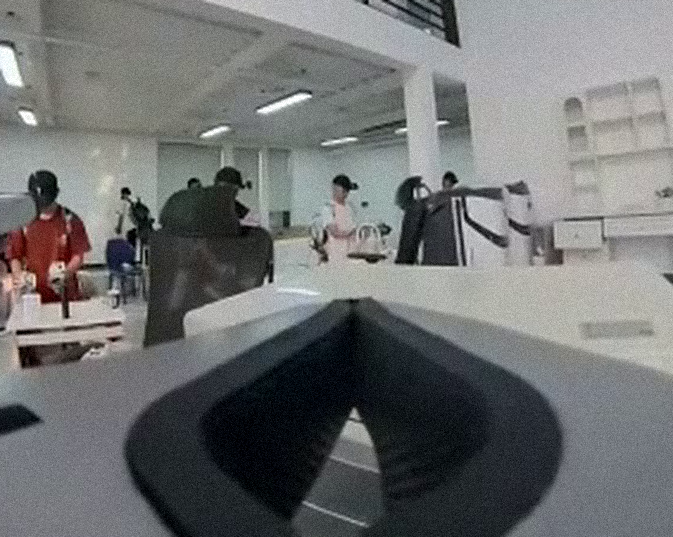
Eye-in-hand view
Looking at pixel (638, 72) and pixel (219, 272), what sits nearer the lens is pixel (219, 272).
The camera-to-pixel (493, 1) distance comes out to 10.0 feet.
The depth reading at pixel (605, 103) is 8.4 feet.
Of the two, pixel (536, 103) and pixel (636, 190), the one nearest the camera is pixel (636, 190).
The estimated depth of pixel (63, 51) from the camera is 8.7 feet.
